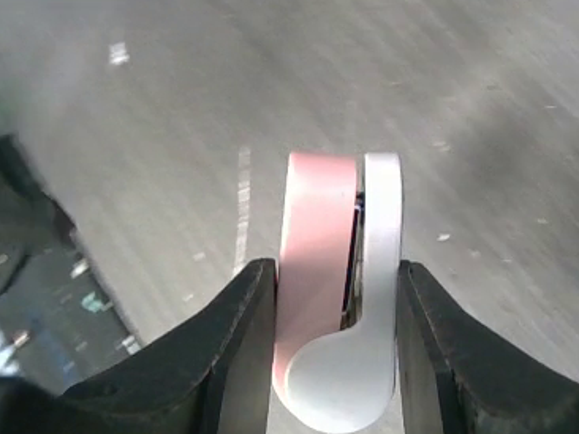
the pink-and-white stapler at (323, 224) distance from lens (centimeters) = 13.8
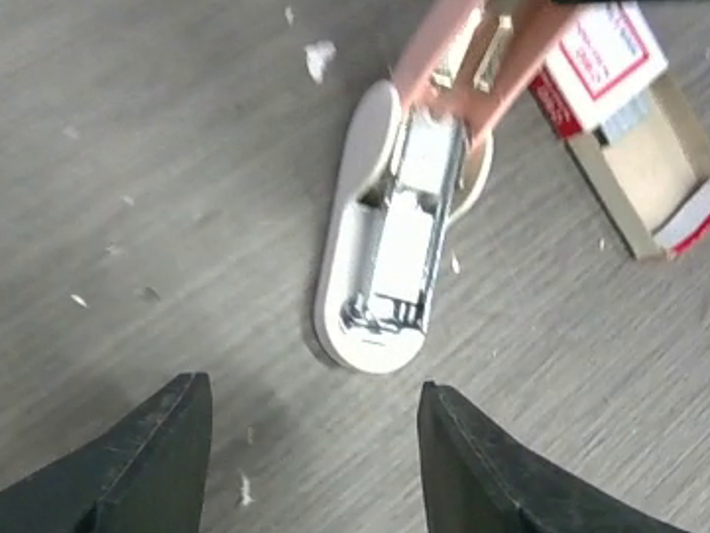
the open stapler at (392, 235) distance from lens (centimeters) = 17.9
